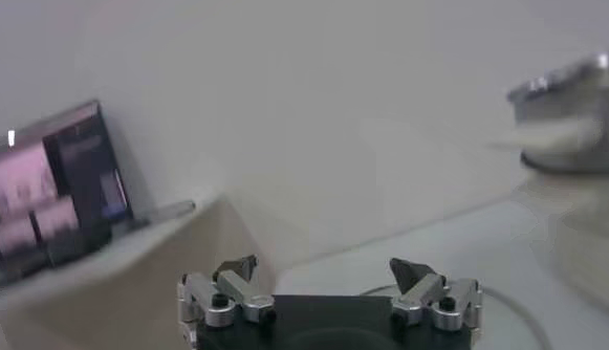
The spot at (490,79) is at a depth of 24 inches.
In this image, the depth of the spot at (277,50) is roughly 26 inches.
The camera sees the spot at (56,249) at a depth of 18 inches.
The estimated depth of the spot at (361,271) from the camera is 23 inches.
The image puts the spot at (85,155) at a depth of 28 inches.
